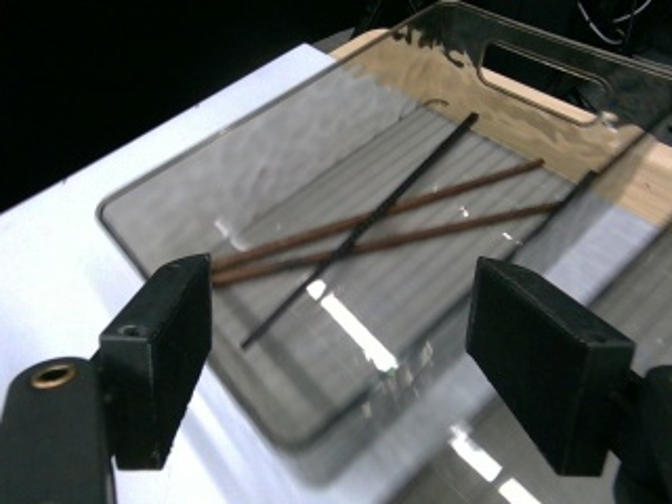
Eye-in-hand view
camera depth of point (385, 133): 34 cm.
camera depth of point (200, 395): 23 cm.
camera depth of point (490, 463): 21 cm.
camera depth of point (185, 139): 36 cm.
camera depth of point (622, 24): 125 cm.
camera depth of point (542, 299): 8 cm.
